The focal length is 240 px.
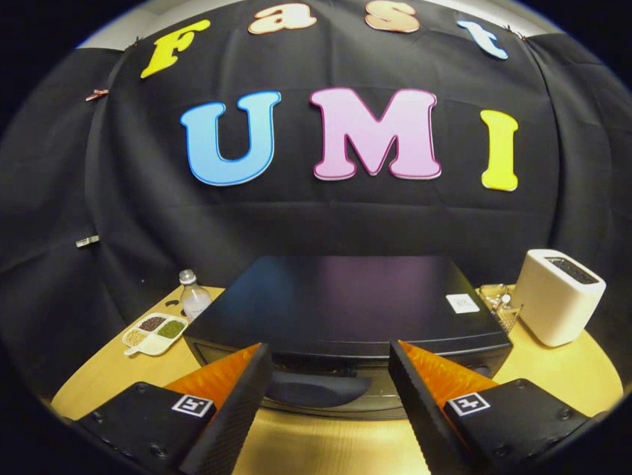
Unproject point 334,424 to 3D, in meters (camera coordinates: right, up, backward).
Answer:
(0.019, -0.282, -0.229)

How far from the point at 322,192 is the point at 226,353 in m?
0.546

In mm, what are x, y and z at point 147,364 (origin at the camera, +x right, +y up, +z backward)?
(-351, -287, -340)

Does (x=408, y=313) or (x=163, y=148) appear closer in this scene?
(x=408, y=313)

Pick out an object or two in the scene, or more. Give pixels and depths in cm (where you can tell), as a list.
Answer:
- toaster oven [345, 305]: 23.9 cm
- divided dish [154, 333]: 42.2 cm
- white appliance [557, 296]
- dark curved handle [316, 388]: 15.3 cm

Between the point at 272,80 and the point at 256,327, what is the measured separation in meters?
0.738

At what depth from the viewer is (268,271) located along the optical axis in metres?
0.329

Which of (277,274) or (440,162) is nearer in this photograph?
(277,274)

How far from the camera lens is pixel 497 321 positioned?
17.5 cm

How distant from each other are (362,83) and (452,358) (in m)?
0.750

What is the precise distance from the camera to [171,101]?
593 millimetres

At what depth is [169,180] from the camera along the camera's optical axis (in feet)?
2.171

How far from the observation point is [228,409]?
6.8cm

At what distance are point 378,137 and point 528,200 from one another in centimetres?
57.2

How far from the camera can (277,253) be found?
27.95 inches

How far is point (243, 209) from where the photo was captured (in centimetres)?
68.3

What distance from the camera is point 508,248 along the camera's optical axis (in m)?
0.638

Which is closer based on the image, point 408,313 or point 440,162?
point 408,313
